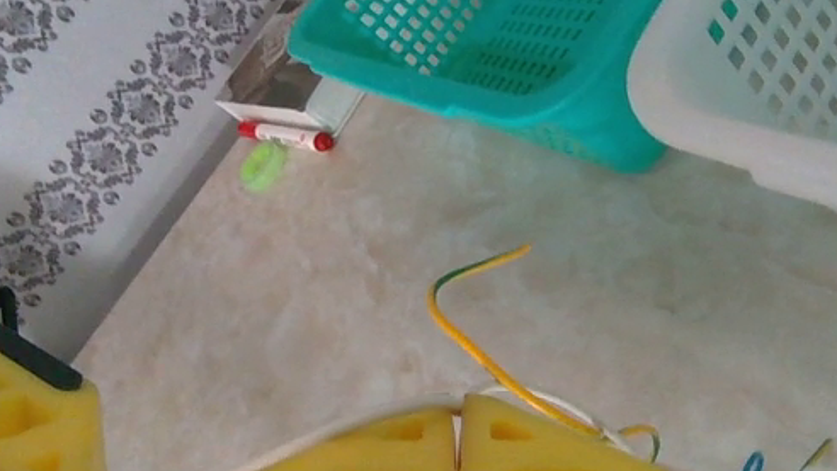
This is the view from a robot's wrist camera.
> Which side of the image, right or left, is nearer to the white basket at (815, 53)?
Right.
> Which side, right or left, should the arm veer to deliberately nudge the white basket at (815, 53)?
Right.
